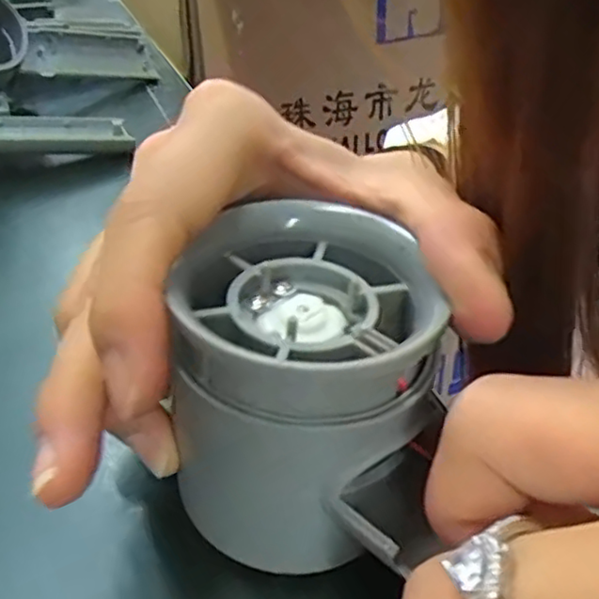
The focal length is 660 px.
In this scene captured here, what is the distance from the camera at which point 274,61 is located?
0.485 meters

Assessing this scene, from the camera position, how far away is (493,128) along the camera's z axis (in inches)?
5.89

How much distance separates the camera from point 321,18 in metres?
0.484

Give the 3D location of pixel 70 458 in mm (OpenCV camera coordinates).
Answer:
(-41, 29, 116)

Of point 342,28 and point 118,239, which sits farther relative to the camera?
point 342,28

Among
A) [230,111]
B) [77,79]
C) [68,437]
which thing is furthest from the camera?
[77,79]

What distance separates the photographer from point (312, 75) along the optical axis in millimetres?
503

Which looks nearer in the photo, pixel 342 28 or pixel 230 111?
pixel 230 111

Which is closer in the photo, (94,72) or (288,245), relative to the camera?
(288,245)

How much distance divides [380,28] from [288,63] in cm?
7.2

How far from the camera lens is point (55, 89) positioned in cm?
43.1

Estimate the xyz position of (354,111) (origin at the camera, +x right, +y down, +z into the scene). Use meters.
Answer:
(0.044, -0.151, 0.531)

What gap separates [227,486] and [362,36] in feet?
1.409

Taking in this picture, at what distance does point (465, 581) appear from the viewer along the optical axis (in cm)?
8.6

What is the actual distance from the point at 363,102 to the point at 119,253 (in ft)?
1.458

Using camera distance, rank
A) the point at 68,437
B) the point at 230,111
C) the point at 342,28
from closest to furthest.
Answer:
1. the point at 68,437
2. the point at 230,111
3. the point at 342,28

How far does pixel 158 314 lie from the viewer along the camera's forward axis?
0.114 meters

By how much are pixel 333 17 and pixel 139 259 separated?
1.389ft

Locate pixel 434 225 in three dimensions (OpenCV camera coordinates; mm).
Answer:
(27, -15, 133)

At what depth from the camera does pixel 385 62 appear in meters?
0.517

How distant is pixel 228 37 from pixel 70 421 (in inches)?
15.80

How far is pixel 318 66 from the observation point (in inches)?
19.66
